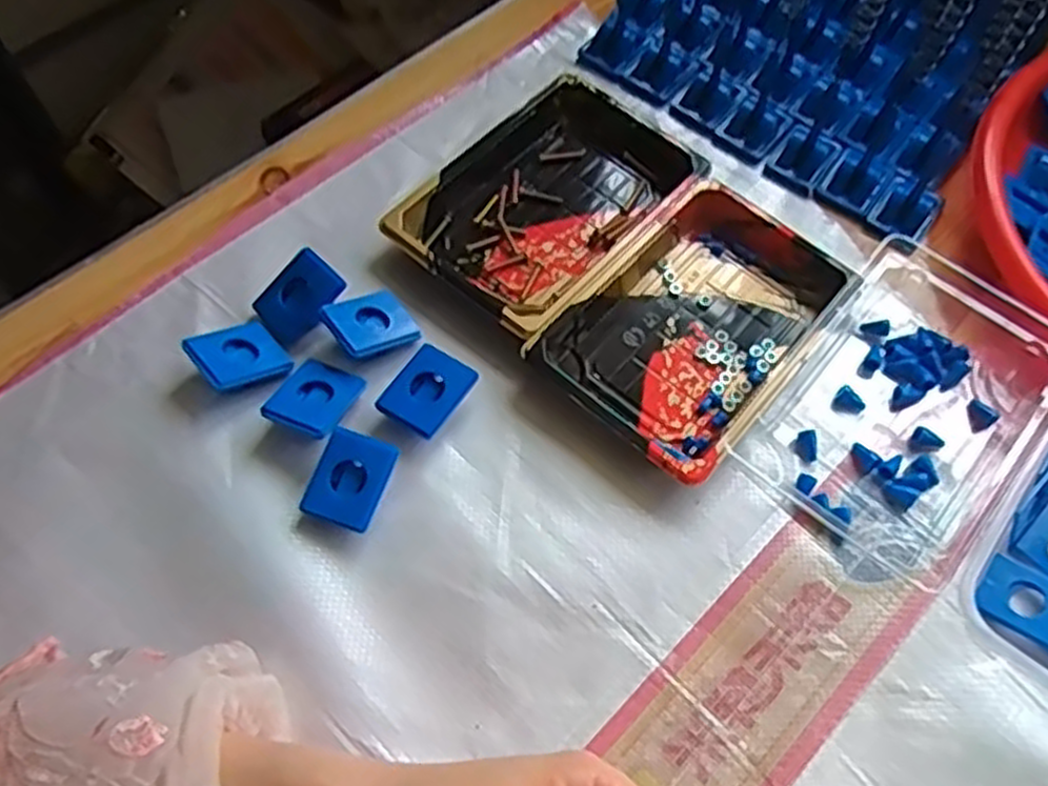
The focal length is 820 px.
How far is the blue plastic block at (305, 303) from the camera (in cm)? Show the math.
Edges: (329, 265), (268, 331)
Physical size: about 4.7 cm
Size in pixels = sqrt((329 - 268)^2 + (331 - 265)^2) = 90 px
Depth = focal length * physical size / size in pixels = 820 * 4.7 / 90 = 42.8 cm
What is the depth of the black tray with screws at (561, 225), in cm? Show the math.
Edges: (448, 283), (643, 121)
Physical size: about 14.4 cm
Size in pixels = sqrt((643 - 448)^2 + (283 - 121)^2) = 254 px
Depth = focal length * physical size / size in pixels = 820 * 14.4 / 254 = 46.5 cm
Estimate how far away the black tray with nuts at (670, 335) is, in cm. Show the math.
Edges: (767, 217), (607, 424)
Physical size: about 13.8 cm
Size in pixels = sqrt((767 - 607)^2 + (424 - 217)^2) = 262 px
Depth = focal length * physical size / size in pixels = 820 * 13.8 / 262 = 43.2 cm
